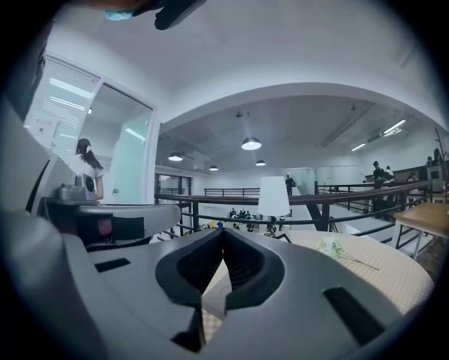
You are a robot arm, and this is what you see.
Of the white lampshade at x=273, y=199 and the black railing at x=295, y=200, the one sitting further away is the black railing.
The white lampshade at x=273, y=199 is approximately 12 centimetres in width.
